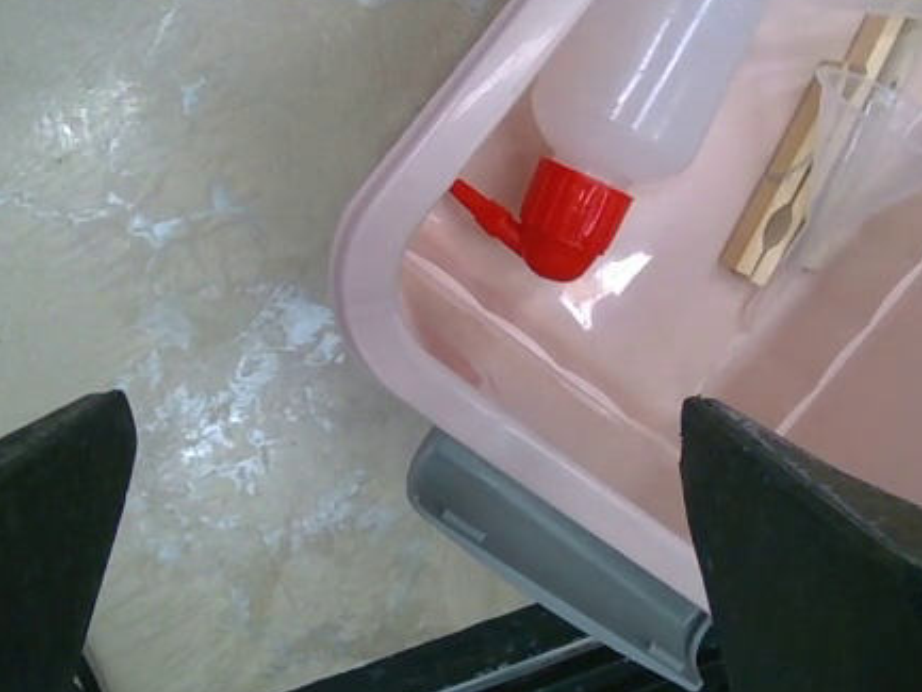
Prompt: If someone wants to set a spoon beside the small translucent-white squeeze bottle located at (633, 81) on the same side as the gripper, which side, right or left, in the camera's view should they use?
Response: Left

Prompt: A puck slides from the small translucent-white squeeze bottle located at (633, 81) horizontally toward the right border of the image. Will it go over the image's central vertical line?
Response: No

